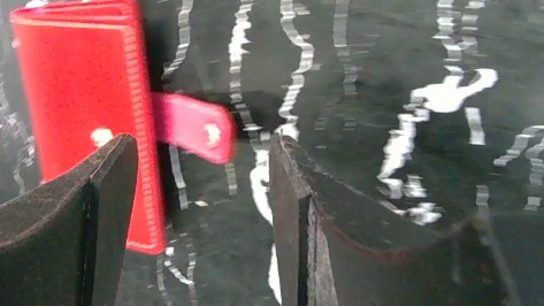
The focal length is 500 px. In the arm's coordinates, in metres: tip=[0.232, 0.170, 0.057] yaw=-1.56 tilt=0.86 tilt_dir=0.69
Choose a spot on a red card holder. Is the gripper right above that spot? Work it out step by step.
Red card holder: pixel (91, 98)
Going straight down, the gripper lands at: (274, 110)
Offset right in the picture ≈ -0.076 m
Offset up in the picture ≈ -0.002 m
Picture right, in the arm's axes = (cos(yaw), sin(yaw)) = (cos(-1.56), sin(-1.56)) = (0.011, -1.000)
Picture up, in the arm's axes = (-sin(yaw), cos(yaw)) = (1.000, 0.011)
Move = offset right · picture right + offset up · picture up = -0.076 · (0.011, -1.000) + (-0.002) · (1.000, 0.011) = (-0.003, 0.076) m
New position = tip + move = (0.232, 0.170) + (-0.003, 0.076) = (0.229, 0.246) m
Distance to move = √((-0.003)² + 0.076²) = 0.076 m
Lined up (within 0.02 m)? 0.076 ≥ 0.02, so no
